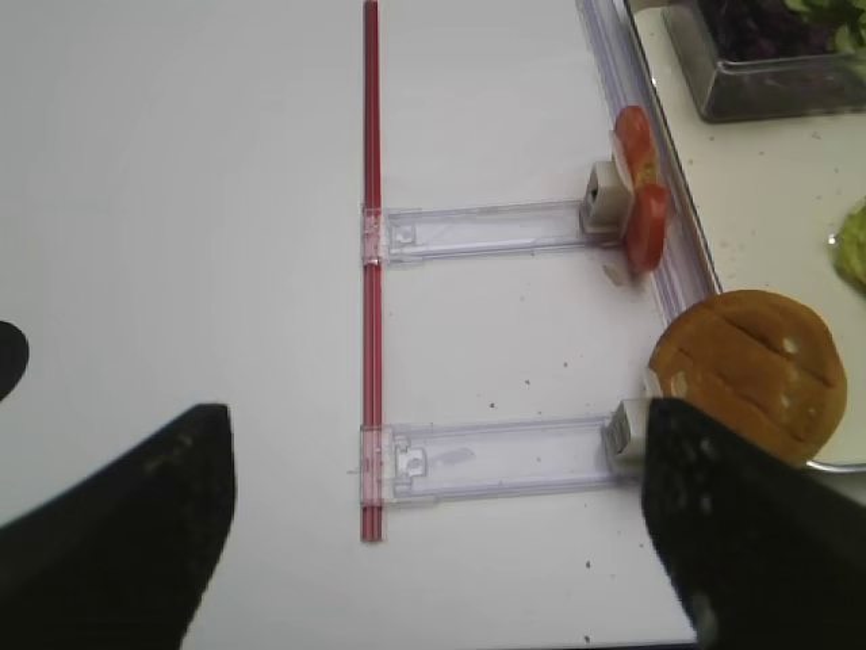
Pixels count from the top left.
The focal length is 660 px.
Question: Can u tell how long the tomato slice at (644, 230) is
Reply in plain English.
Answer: The longest visible dimension of the tomato slice at (644, 230) is 4.7 centimeters.

